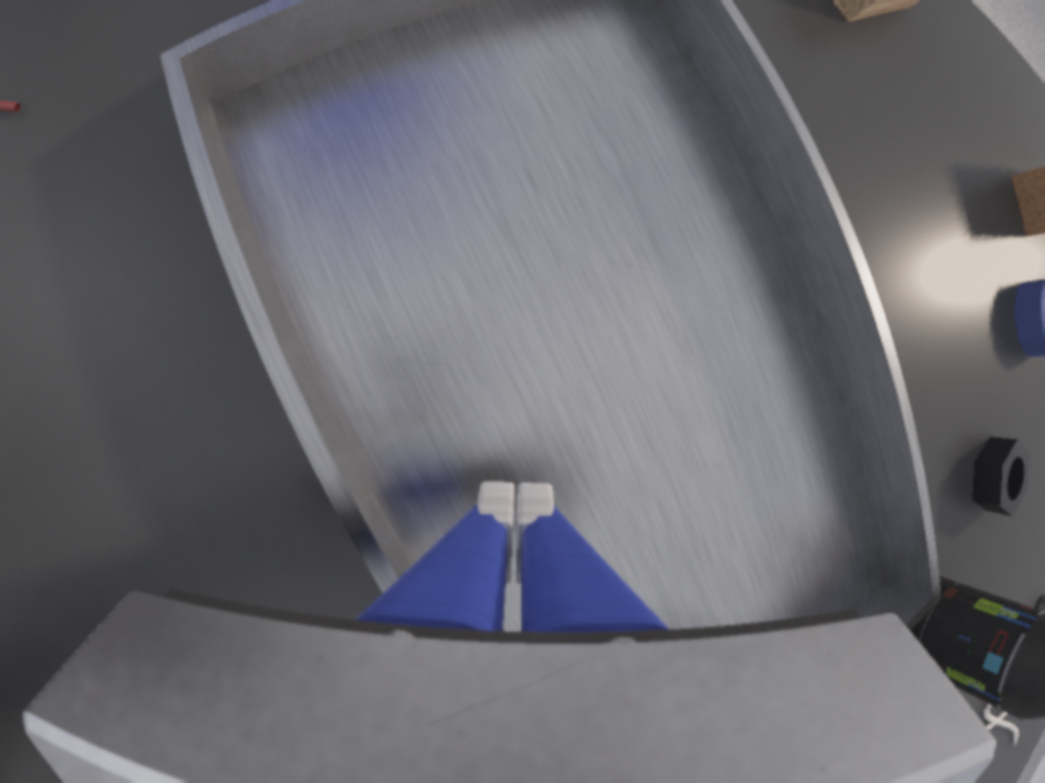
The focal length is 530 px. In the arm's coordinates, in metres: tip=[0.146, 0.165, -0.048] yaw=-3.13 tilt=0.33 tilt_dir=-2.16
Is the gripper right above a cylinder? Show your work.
Cylinder: at (1031, 317)
Going straight down, the gripper lands at: (500, 493)
Offset right in the image ≈ 0.314 m
Offset up in the image ≈ 0.084 m
Image right, in the arm's axes = (cos(yaw), sin(yaw)) = (cos(-3.13), sin(-3.13)) = (-1.000, -0.012)
Image up, in the arm's axes = (-sin(yaw), cos(yaw)) = (0.012, -1.000)
Move = offset right × image right + offset up × image up = 0.314 × (-1.000, -0.012) + 0.084 × (0.012, -1.000) = (-0.313, -0.088) m
Goal = tip + move = (0.146, 0.165) + (-0.313, -0.088) = (-0.167, 0.077) m
Distance to move = √((-0.313)² + (-0.088)²) = 0.325 m
Lined up (within 0.02 m)? 0.325 ≥ 0.02, so no
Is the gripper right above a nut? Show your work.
Nut: at (995, 475)
Going straight down, the gripper lands at: (500, 493)
Offset right in the image ≈ 0.262 m
Offset up in the image ≈ -0.006 m, after correcting for the viewing angle (in raw pixels, the point is above the landing spot)
Image right, in the arm's axes = (cos(yaw), sin(yaw)) = (cos(-3.13), sin(-3.13)) = (-1.000, -0.012)
Image up, in the arm's axes = (-sin(yaw), cos(yaw)) = (0.012, -1.000)
Move = offset right × image right + offset up × image up = 0.262 × (-1.000, -0.012) + (-0.006) × (0.012, -1.000) = (-0.262, 0.003) m
Goal = tip + move = (0.146, 0.165) + (-0.262, 0.003) = (-0.116, 0.168) m
Distance to move = √((-0.262)² + 0.003²) = 0.262 m
Lined up (within 0.02 m)? 0.262 ≥ 0.02, so no
